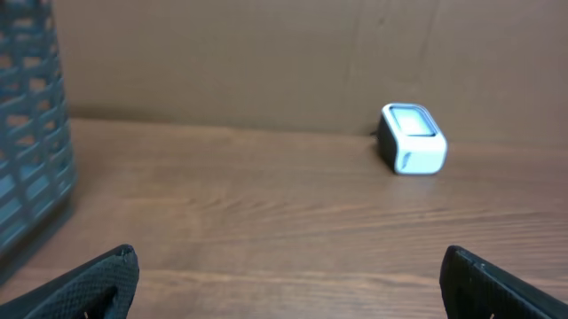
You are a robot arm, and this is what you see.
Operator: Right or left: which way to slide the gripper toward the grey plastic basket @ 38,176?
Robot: Left
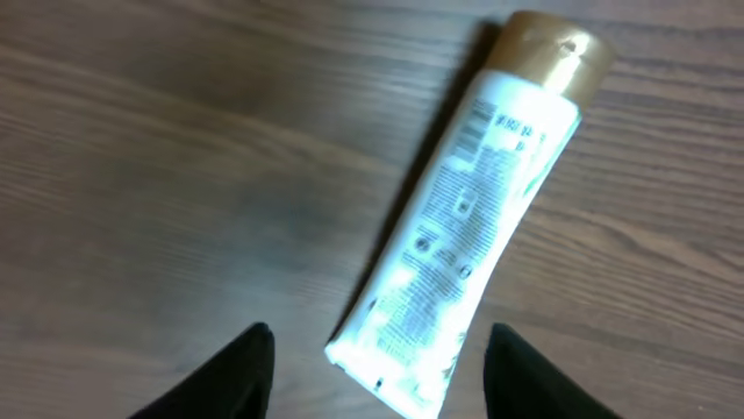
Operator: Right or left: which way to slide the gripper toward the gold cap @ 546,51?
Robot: Right
